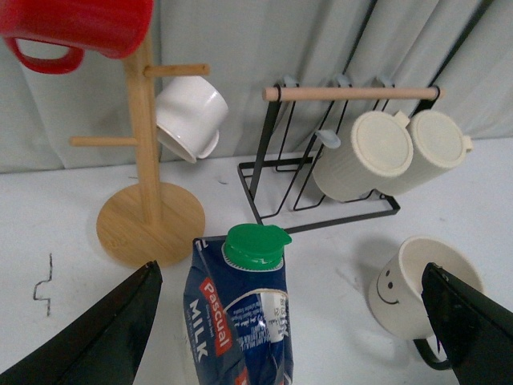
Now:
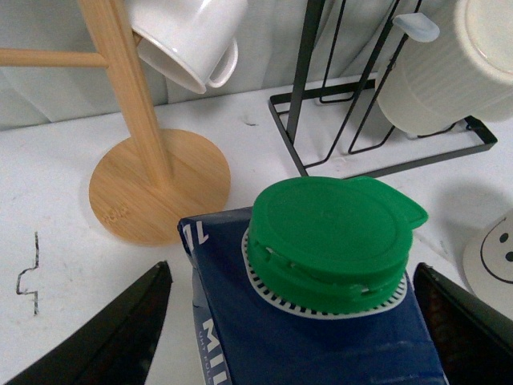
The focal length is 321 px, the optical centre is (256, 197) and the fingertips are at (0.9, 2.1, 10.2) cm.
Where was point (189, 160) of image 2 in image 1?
[175, 207]
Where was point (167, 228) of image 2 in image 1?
[155, 256]
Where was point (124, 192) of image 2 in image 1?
[124, 227]
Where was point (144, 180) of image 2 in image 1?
[139, 219]
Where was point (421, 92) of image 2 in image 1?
[337, 174]
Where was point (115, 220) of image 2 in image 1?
[116, 248]
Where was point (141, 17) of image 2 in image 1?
[162, 117]
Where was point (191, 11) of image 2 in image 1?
[194, 115]
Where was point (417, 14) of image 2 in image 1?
[329, 130]
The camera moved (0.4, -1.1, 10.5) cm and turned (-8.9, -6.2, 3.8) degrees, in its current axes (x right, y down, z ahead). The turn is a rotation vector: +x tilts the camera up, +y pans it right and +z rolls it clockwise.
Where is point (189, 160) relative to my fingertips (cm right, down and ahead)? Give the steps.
Match in image 1: (175, 207)
Lens distortion: small
Without the rotation = (175, 207) rotated by (8.9, 6.2, -3.8) degrees = (210, 161)
Parallax in x = 210 − 189 = 21 px
Pixels from centre = 210 − 256 = -46 px
Depth = (focal length × move right − pixels from centre × move ahead) / parallax = (321 × 0.4 − (-46) × 10.5) / 21 = (128.4 − (-483)) / 21 = 611.4 / 21 = 29.1 cm
Right of the camera = (x − centre x) × depth / focal length = (189 − 256) × 29.1 / 321 = -6.1 cm
Down from the camera = (y − centre y) × depth / focal length = (160 − 197) × 29.1 / 321 = -3.4 cm
Offset = (right, down, depth) − fingertips = (-6.1, -3.4, 29.1) − (0.9, 2.1, 10.2) = (-7.0, -5.5, 18.9) cm
Would the fingertips close on that exact spot? no
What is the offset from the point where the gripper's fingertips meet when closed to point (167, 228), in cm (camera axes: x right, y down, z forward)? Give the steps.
Match in image 1: (155, 256)
Lens distortion: small
Without the rotation = (155, 256) rotated by (8.9, 6.2, -3.8) degrees = (196, 210)
Parallax in x = 196 − 167 = 29 px
Pixels from centre = 196 − 256 = -60 px
Depth = (focal length × move right − pixels from centre × move ahead) / parallax = (321 × 0.4 − (-60) × 10.5) / 29 = (128.4 − (-630)) / 29 = 758.4 / 29 = 26.2 cm
Right of the camera = (x − centre x) × depth / focal length = (167 − 256) × 26.2 / 321 = -7.3 cm
Down from the camera = (y − centre y) × depth / focal length = (228 − 197) × 26.2 / 321 = 2.5 cm
Offset = (right, down, depth) − fingertips = (-7.3, 2.5, 26.2) − (0.9, 2.1, 10.2) = (-8.2, 0.4, 16.0) cm
Would the fingertips close on that exact spot? no
